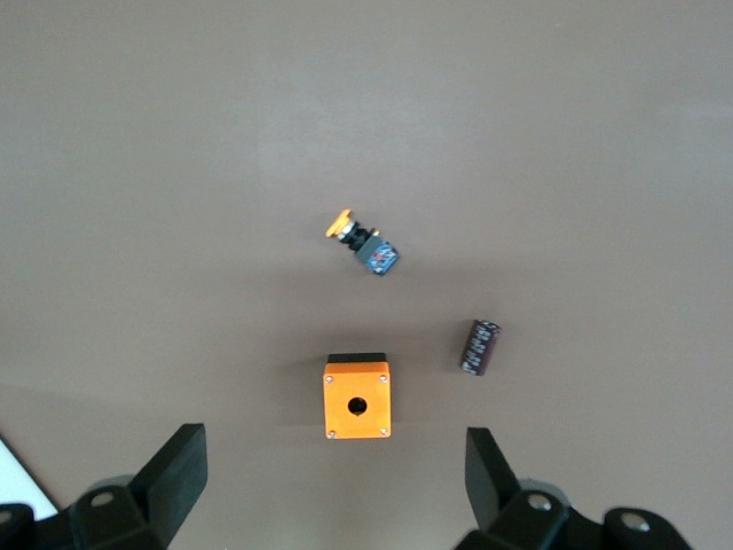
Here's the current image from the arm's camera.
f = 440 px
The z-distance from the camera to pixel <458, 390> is 55.4 cm.
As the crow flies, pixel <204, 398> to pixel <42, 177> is 31.5 cm.
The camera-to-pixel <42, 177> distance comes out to 49.6 cm.
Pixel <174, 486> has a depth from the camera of 12.6 cm.
